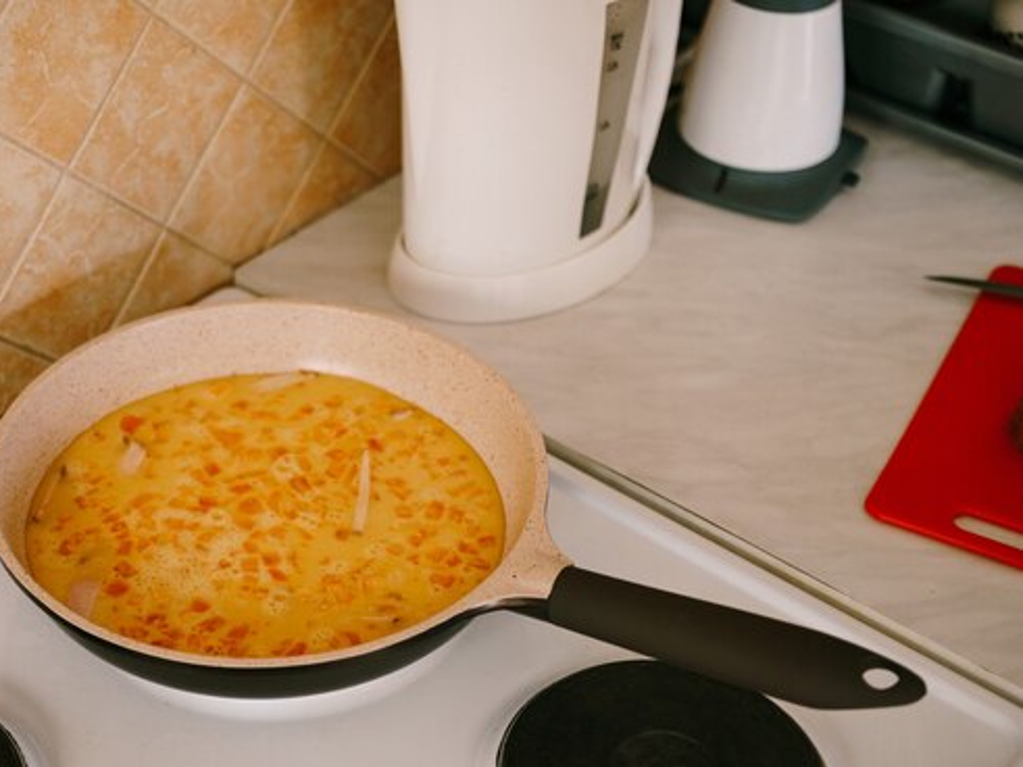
### I want to know how far the dark plastic object near [728, 645] is from the camera. Answer in a sentence.
It's roughly 86.7 cm from the lens.

### I want to know how far the point at [871, 7] is from the camera. Answer in a sentence.
It's roughly 127.5 cm from the lens.

### I want to know how far the pan rim near [465, 607] is from the camera. Answer in a sentence.
It's roughly 90.8 cm from the lens.

### I want to know how far the onion piece near [361, 495] is from the camera. Answer in a sentence.
It's roughly 103.3 cm from the lens.

### I want to know how far the frying pan near [482, 426] is from the camera. Answer in a sentence.
It's roughly 105.1 cm from the lens.

### I want to know how far the point at [257, 263] is from the camera. Answer in a sentence.
It's roughly 126.1 cm from the lens.

### Checking: how far is the onion piece near [361, 495] from the pan rim near [465, 607]? Tell me briefly.
Around 14.1 cm.

